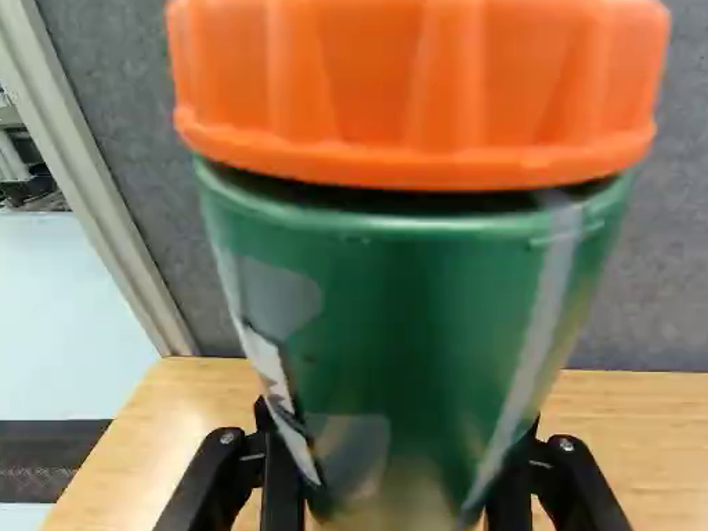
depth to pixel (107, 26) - 28.5 centimeters.
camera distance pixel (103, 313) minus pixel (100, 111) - 134.0 centimeters.
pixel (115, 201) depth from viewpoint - 36.0 centimeters.
